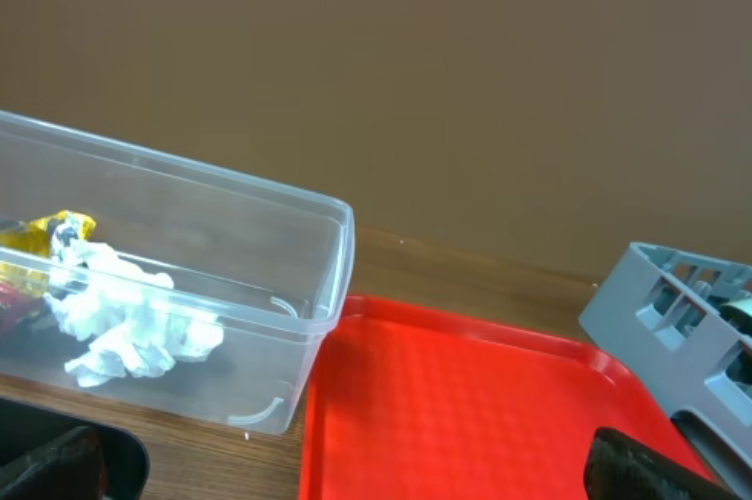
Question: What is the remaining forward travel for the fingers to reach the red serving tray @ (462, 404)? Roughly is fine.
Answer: Still 23 cm.

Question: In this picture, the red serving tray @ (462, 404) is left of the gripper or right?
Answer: Pretty sure it's right.

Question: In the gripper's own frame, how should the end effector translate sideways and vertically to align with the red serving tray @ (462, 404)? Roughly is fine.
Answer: It's 9 cm to the right and 18 cm down.

